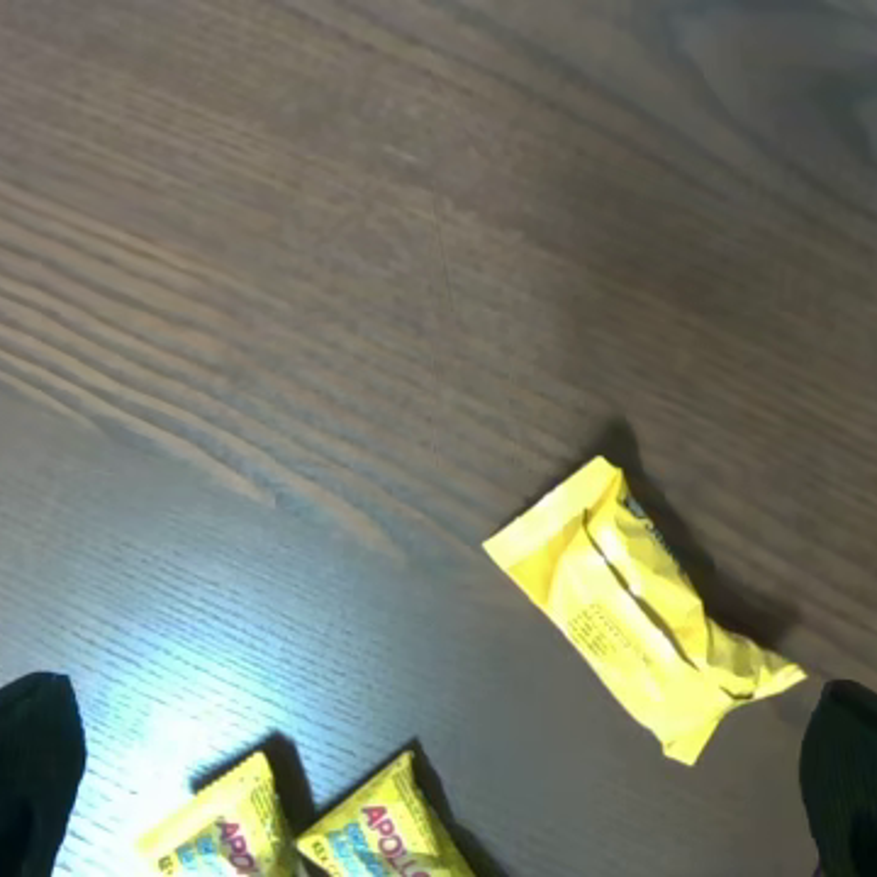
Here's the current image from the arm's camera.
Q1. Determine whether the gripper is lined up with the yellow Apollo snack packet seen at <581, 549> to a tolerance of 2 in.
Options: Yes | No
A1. No

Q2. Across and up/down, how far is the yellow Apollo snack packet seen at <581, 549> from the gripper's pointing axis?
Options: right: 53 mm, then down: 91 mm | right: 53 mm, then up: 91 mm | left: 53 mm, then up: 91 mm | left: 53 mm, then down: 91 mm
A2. right: 53 mm, then down: 91 mm

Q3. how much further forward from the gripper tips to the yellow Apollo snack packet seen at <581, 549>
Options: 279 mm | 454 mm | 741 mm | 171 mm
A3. 171 mm

